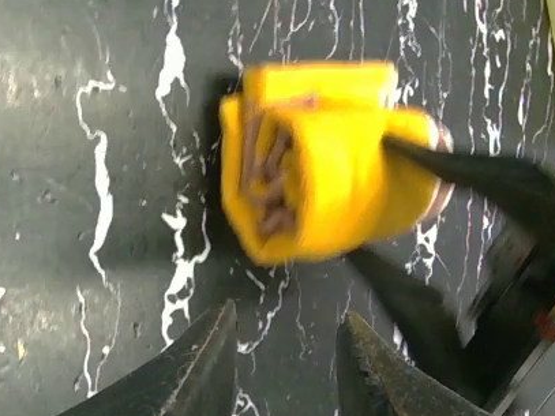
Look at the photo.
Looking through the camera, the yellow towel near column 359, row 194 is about 27.2 cm away.
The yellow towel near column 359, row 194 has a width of 8.9 cm.
